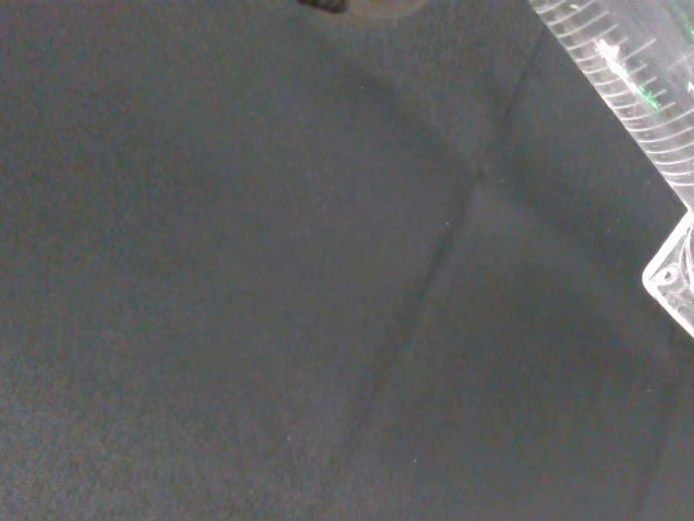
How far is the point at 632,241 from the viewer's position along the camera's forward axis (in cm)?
40.1

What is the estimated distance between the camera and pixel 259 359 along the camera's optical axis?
0.906 ft

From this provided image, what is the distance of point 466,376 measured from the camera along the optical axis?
1.108 feet

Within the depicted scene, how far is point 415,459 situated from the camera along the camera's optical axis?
1.058 feet

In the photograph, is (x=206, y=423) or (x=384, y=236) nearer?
(x=206, y=423)

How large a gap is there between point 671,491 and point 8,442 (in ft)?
1.300

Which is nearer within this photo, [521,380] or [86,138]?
[86,138]

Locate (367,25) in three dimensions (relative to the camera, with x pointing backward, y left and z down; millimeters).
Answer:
(-295, -8, -105)

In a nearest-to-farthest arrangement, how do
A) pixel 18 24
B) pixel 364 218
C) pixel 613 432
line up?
pixel 18 24
pixel 364 218
pixel 613 432

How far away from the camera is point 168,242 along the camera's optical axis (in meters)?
0.254

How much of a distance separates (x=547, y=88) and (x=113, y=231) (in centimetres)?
23.7

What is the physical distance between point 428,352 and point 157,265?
13.9 cm

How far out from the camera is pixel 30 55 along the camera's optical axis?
8.90 inches

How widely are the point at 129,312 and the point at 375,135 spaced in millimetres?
132

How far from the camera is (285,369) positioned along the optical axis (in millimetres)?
283

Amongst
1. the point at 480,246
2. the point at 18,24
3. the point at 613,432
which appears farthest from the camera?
the point at 613,432

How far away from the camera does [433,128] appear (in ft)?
1.044

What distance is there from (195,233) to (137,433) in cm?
7.9

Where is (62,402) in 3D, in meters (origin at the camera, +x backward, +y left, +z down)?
(-0.237, 0.102, 0.050)

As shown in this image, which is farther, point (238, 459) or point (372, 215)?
point (372, 215)

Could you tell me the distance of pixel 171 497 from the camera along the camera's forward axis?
0.259m

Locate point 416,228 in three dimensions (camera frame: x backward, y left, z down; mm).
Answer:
(-316, -32, -16)

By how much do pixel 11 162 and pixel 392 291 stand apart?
0.165 meters
